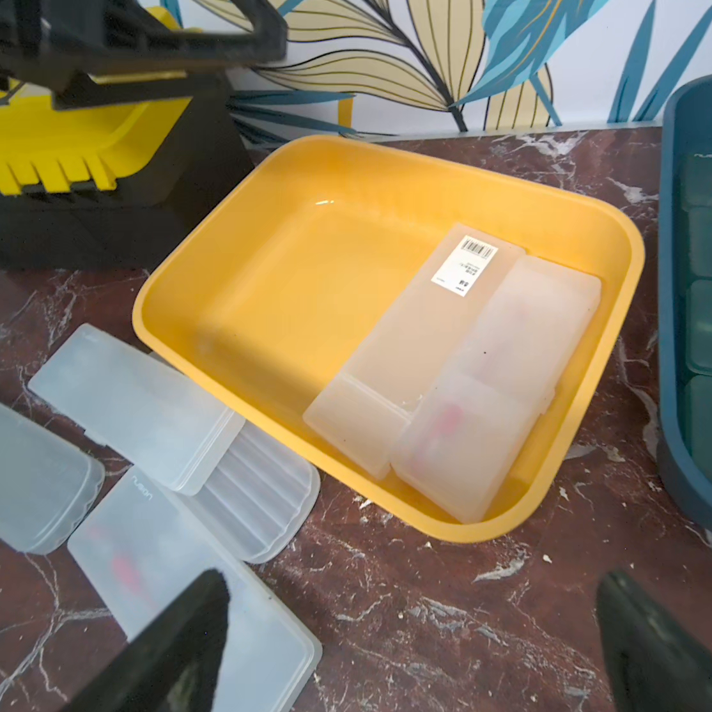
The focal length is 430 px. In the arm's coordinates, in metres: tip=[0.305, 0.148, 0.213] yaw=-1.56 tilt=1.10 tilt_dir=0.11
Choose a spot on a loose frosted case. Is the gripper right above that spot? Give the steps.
Loose frosted case: pixel (264, 638)
Going straight down, the gripper lands at: (472, 646)
Offset right in the picture ≈ -0.123 m
Offset up in the picture ≈ 0.002 m
Picture right, in the arm's axes = (cos(yaw), sin(yaw)) = (cos(-1.56), sin(-1.56)) = (0.011, -1.000)
Picture up, in the arm's axes = (-sin(yaw), cos(yaw)) = (1.000, 0.011)
Move = offset right · picture right + offset up · picture up = -0.123 · (0.011, -1.000) + 0.002 · (1.000, 0.011) = (0.001, 0.123) m
Target = tip + move = (0.305, 0.148) + (0.001, 0.123) = (0.306, 0.271) m
Length of the move = √(0.001² + 0.123²) = 0.123 m
Lined up (within 0.02 m)? 0.123 ≥ 0.02, so no
